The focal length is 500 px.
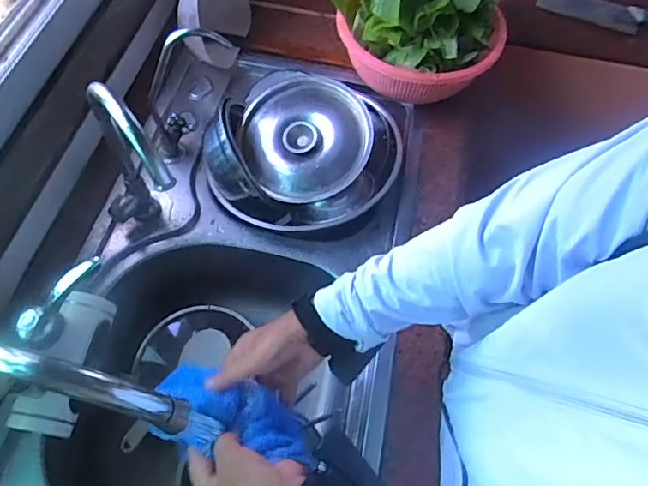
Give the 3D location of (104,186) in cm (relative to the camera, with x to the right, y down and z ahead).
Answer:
(-31.0, -8.0, 69.5)

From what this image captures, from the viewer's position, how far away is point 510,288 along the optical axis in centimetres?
39.0

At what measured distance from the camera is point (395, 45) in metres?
0.69

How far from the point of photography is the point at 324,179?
694 millimetres

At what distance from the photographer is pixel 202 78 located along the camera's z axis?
2.666 feet

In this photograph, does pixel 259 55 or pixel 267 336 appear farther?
pixel 259 55

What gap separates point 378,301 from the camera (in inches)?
17.50

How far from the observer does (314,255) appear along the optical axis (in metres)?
0.69

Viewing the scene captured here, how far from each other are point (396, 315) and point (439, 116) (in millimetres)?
453

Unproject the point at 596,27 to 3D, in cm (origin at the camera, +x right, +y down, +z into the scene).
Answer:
(47.7, -37.8, 85.5)

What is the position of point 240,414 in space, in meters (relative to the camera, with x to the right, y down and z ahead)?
(-0.080, 0.165, 0.484)

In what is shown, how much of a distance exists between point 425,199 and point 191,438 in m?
0.44

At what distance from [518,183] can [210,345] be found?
509 mm

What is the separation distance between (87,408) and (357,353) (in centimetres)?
40.9

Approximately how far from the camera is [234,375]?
1.595 feet

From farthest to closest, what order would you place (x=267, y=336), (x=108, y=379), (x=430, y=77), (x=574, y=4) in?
(x=574, y=4), (x=430, y=77), (x=267, y=336), (x=108, y=379)

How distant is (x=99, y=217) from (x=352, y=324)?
409 millimetres

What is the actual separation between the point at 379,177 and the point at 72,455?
56.8 centimetres

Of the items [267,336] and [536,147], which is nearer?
[267,336]

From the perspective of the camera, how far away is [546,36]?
84.5 cm

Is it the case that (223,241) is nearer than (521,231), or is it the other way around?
(521,231)

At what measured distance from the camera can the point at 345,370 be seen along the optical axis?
503 millimetres

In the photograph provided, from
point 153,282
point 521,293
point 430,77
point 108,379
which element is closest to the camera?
point 108,379
